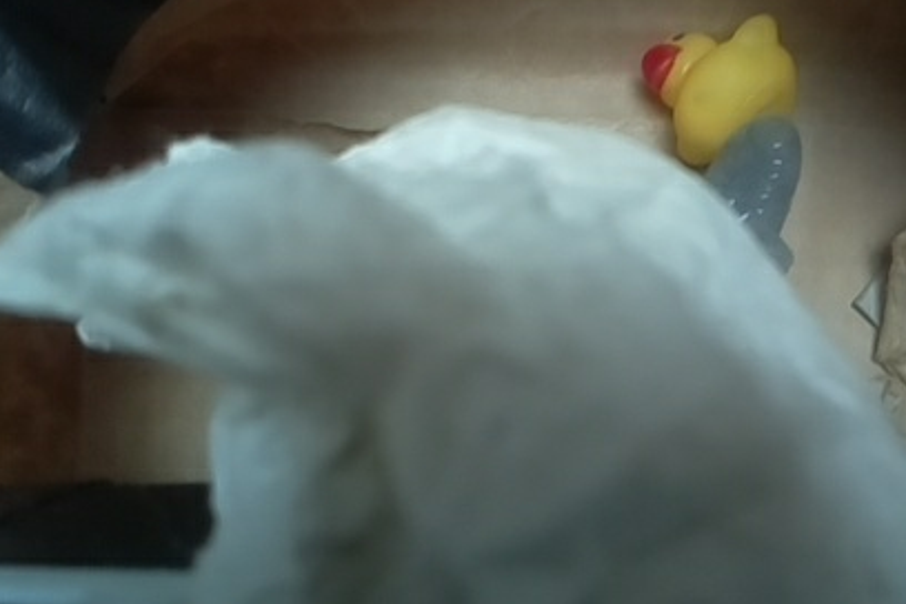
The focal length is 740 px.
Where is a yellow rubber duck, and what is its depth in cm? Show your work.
Position in the image: (720, 87)
Edges: (674, 108), (789, 56)
Apparent size = √((789 − 674)² + (108 − 56)²) = 126 px
Real size ≈ 2.8 cm
Distance = focal length × real size ÷ apparent size = 740 × 2.8 ÷ 126 = 16.4 cm
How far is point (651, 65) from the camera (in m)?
0.166
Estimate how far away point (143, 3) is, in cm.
9.7
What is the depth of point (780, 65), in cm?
15.8
